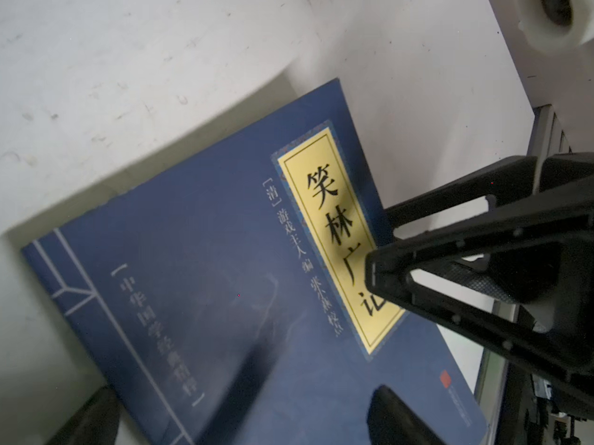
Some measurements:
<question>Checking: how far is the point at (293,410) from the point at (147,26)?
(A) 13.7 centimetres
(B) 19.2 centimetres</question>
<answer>A</answer>
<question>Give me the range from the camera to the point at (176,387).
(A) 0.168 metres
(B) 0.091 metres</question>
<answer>B</answer>
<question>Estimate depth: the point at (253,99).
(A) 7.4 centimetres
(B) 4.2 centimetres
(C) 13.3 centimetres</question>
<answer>C</answer>
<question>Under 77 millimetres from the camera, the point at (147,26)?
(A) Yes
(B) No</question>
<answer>B</answer>
